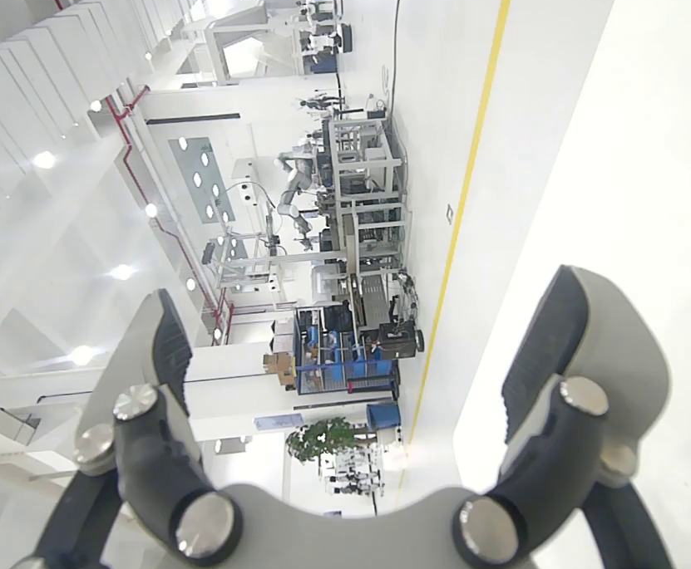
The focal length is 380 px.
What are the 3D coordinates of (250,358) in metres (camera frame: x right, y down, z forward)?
(-1.814, 1.394, 7.222)

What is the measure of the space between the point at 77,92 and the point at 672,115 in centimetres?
1244.1

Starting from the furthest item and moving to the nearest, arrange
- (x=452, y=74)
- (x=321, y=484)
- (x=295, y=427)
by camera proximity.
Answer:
1. (x=321, y=484)
2. (x=295, y=427)
3. (x=452, y=74)

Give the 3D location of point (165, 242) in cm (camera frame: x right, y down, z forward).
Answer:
(-638.2, -152.2, 1316.5)

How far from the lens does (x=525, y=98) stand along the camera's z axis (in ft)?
5.234

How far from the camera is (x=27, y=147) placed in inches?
323.42

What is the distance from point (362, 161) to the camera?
4.118 meters

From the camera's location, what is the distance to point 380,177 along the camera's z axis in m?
4.339

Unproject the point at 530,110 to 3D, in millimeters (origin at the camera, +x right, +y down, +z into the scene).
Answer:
(812, -772, 1571)

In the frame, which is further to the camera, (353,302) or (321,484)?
(321,484)

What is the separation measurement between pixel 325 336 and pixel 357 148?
3328 mm

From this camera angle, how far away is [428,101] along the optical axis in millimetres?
3010

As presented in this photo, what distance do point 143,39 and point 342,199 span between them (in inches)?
440.88

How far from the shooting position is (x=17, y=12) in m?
8.897

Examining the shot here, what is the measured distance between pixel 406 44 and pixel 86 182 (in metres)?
10.605

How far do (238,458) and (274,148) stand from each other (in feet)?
30.190

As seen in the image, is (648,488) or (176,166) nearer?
(648,488)

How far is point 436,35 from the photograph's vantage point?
2640mm

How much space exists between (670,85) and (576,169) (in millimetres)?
102

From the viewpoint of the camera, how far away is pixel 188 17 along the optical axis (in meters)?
12.263

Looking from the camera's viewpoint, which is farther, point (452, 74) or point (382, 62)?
point (382, 62)

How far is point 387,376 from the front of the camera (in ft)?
20.930

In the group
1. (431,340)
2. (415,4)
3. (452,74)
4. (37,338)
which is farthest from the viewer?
(37,338)
